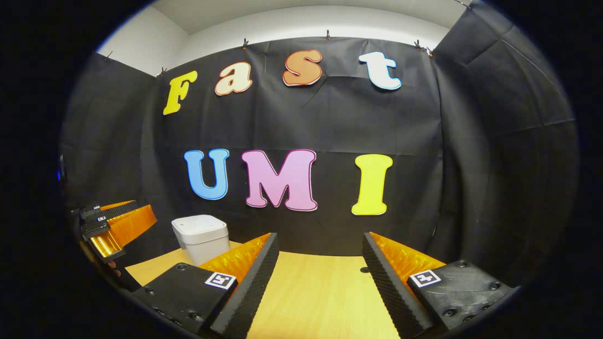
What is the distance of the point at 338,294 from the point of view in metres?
0.478

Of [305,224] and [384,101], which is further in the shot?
[305,224]

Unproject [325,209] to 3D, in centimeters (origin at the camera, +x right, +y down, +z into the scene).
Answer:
(10.6, 20.4, 76.4)

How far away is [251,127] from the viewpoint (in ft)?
2.686

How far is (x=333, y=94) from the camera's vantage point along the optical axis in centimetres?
71.1

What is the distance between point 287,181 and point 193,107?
0.803 metres

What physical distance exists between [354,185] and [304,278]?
501mm

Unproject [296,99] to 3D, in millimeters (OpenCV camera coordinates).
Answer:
(-29, -367, 754)

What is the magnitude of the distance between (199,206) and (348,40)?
135.3 cm

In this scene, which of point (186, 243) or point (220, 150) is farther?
point (220, 150)

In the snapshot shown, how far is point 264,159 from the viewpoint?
0.812m

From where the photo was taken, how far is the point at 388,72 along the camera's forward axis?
2.105ft

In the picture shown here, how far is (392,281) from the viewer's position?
0.067m

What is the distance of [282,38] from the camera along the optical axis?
2.497 ft

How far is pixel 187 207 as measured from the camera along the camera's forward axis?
889 mm

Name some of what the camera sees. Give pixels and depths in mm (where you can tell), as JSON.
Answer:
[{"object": "wooden desk", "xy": [316, 304]}, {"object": "garbage bin", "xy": [202, 237], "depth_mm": 513}, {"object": "cloth wall", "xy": [316, 117], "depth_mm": 739}]

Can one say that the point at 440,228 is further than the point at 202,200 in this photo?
No

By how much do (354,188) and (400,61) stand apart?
758 mm
